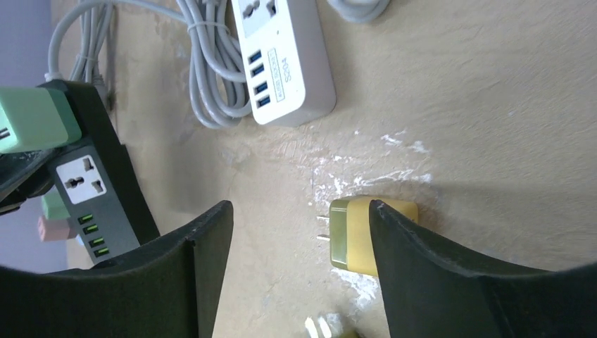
<question>In this picture, how far from the camera is the counter at [493, 105] in mm? If something is missing from the image, reply "missing".</question>
<answer>146</answer>
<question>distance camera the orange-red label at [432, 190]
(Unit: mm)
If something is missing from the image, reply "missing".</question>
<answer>missing</answer>
<question>What's the range from the camera to the spot at pixel [353, 124] in mm?</question>
<answer>196</answer>
<question>Find a yellow plug. Give the pixel, then the depth in mm. If something is missing from the image, reply "missing".</question>
<answer>[355, 240], 168 mm</answer>
